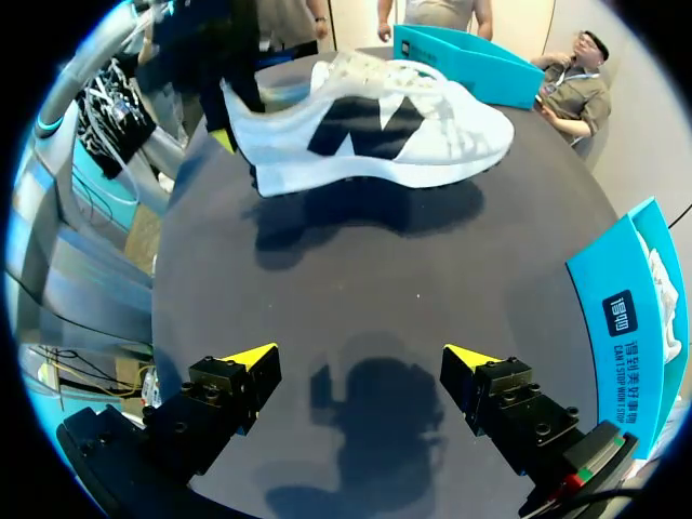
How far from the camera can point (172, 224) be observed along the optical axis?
12.20 inches

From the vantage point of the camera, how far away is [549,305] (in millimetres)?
221

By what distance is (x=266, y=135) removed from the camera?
0.168 meters

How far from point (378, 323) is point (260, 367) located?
6.45 inches

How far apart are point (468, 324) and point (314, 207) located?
0.241 m

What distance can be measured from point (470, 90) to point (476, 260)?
41.6cm

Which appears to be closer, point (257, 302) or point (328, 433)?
point (328, 433)

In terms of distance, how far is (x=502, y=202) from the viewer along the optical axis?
0.280 metres

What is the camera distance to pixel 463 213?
0.905 feet

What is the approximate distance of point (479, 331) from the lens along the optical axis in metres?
0.221

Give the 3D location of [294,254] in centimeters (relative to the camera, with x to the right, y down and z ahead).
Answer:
(-8.1, -1.4, 26.9)

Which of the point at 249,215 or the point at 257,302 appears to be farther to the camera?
the point at 249,215

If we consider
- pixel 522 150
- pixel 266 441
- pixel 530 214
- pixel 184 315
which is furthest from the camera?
pixel 522 150

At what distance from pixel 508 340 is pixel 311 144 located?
0.289 metres

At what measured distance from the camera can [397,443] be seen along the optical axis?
0.598 ft

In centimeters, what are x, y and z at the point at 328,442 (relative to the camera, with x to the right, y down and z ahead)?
(-3.5, 18.8, 18.6)

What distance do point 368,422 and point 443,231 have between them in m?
0.236

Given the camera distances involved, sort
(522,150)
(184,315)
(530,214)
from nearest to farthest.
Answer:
1. (184,315)
2. (530,214)
3. (522,150)

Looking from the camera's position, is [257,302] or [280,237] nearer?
[257,302]

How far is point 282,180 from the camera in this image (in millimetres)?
205

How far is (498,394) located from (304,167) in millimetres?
220

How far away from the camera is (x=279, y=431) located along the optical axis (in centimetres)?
19.1

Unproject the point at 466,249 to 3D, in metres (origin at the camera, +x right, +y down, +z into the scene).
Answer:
(0.129, -0.020, 0.257)
